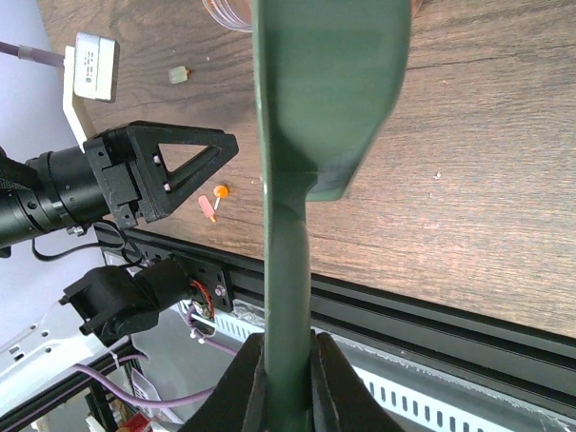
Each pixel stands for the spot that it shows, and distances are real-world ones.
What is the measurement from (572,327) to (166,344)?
2.081 feet

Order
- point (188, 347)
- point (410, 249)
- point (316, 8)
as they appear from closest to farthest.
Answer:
point (316, 8) < point (410, 249) < point (188, 347)

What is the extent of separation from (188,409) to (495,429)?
60.2cm

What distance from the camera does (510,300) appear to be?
0.257m

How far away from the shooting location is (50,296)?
0.682 meters

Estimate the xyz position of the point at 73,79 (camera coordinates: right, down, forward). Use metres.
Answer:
(-0.140, -0.089, 0.240)

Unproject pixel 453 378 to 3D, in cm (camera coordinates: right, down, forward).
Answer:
(13.6, 13.3, 30.2)

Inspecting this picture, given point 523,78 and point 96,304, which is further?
point 96,304

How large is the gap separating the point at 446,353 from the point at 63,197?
1.041ft

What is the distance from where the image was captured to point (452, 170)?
0.833ft

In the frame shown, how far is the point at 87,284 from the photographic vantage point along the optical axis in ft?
1.421

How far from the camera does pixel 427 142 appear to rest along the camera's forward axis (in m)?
0.259

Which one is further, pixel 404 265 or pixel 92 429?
pixel 92 429

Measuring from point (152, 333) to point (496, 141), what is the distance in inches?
26.64

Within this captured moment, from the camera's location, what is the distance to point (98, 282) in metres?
0.436

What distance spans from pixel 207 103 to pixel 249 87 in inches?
2.67

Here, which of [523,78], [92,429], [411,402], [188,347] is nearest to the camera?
[523,78]

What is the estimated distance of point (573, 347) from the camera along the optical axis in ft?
0.786

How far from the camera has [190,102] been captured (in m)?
0.408

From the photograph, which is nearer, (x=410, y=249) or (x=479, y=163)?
(x=479, y=163)

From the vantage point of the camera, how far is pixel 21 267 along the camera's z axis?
639 mm

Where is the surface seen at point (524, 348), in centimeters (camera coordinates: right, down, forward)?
(16.8, 9.4, 26.2)

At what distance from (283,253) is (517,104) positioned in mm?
206
